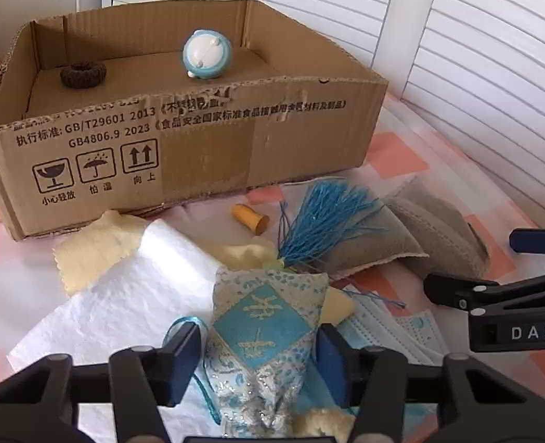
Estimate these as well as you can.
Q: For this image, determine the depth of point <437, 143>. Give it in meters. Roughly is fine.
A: around 0.35 metres
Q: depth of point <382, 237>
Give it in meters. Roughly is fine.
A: around 0.22 metres
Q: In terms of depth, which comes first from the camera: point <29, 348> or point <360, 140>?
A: point <29, 348>
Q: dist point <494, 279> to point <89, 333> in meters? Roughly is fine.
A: around 0.25 metres
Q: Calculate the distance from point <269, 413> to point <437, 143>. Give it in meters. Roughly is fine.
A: around 0.32 metres
